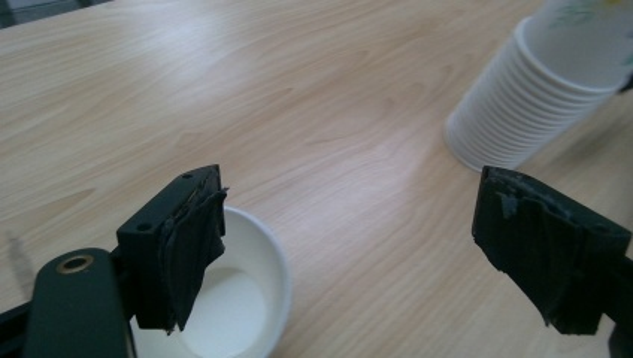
(1) what depth is the point at (269,203) at
In m, please. Answer in JSON.
Solution: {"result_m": 0.238}
(2) In this photo, does the point at (469,313) lie less than 0.52 meters from the point the shot was taken from? Answer in JSON.
Solution: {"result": true}
(3) From this vantage point, how far off is the point at (142,155), in m? Answer in JSON.
Solution: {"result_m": 0.243}
(4) Along the optical axis, what's the offset from the point at (153,254) to the point at (178,90), in m? Answer in JSON.
Solution: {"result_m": 0.212}
(5) depth of the point at (574,60)
In m, please. Answer in JSON.
Solution: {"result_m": 0.185}
(6) What's the z-distance of the point at (450,55) from the camera, in m? Answer in JSON.
Solution: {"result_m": 0.351}
